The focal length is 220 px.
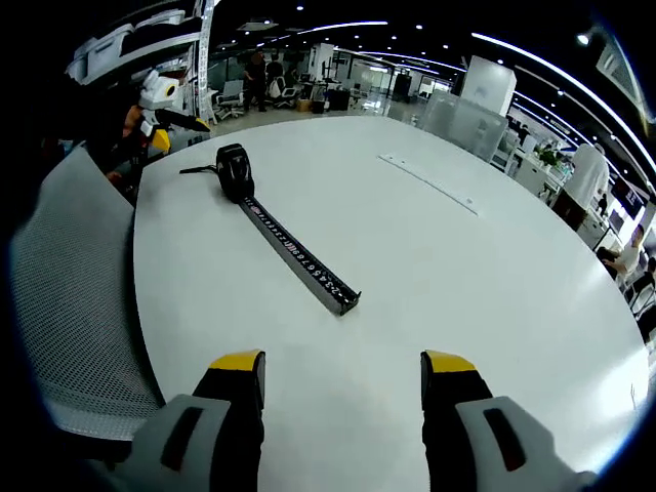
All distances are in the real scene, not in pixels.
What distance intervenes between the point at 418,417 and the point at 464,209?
0.406 metres

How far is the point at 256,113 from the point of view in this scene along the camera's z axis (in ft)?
12.900

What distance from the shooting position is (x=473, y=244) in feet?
1.053

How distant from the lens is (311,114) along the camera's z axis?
3.874 metres

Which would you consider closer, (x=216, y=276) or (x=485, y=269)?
(x=216, y=276)

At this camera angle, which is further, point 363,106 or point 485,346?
point 363,106

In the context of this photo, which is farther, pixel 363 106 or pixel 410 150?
pixel 363 106

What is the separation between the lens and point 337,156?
19.40 inches

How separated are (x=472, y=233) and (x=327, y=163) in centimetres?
33.3

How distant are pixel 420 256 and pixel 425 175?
0.984 ft

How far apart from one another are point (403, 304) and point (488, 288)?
14.8 cm

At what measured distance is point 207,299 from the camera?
0.204 meters

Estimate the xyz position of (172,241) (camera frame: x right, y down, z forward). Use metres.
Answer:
(-0.239, -0.016, 0.252)

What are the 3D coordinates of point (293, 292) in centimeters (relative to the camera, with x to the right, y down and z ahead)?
(-4.5, 4.3, 22.6)

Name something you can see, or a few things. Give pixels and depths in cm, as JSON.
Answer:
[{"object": "case", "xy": [234, 169], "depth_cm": 29.4}]

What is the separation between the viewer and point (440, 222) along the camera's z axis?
0.349 m

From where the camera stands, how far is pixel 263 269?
242 mm

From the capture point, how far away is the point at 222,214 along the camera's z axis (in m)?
0.302
